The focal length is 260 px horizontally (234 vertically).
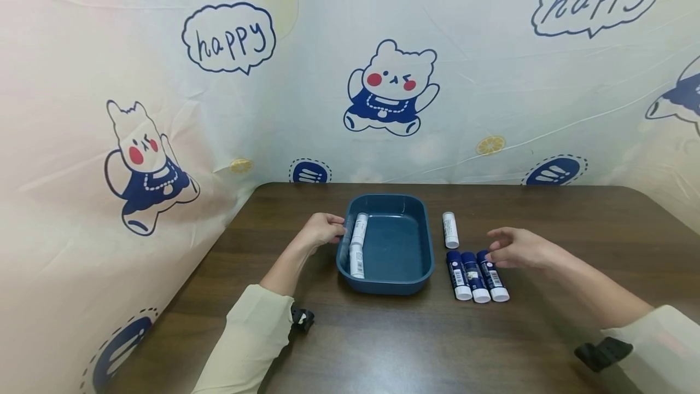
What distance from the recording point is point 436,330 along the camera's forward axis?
391 millimetres

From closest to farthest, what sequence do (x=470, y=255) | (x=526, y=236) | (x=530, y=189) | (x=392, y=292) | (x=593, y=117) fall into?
(x=526, y=236) < (x=392, y=292) < (x=470, y=255) < (x=593, y=117) < (x=530, y=189)

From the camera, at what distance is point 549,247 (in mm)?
345

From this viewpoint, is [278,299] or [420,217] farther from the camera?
[420,217]

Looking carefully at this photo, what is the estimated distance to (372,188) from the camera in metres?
0.782

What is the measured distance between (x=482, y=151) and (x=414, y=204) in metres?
0.235

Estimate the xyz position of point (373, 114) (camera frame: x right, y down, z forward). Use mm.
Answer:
(30, -204, 577)

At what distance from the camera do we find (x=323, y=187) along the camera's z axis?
765 mm

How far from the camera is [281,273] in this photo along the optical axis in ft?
1.187

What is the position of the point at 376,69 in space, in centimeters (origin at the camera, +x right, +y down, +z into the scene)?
(3.4, -27.8, 50.7)

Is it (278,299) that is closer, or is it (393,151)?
(278,299)

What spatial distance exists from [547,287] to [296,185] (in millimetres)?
639

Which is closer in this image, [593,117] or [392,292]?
[392,292]

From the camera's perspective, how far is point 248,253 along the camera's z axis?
0.546 meters

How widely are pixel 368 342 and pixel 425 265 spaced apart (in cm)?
17.4

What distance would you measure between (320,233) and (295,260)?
6.0cm

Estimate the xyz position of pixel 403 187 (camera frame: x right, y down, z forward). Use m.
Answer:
(0.129, -0.031, 0.763)

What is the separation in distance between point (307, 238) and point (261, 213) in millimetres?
321

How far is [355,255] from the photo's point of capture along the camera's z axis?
487 mm

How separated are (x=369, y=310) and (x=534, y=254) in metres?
0.262

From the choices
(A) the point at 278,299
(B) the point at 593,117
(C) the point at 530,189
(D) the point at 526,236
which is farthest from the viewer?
(C) the point at 530,189

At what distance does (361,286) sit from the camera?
442mm

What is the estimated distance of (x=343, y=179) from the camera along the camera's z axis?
744mm
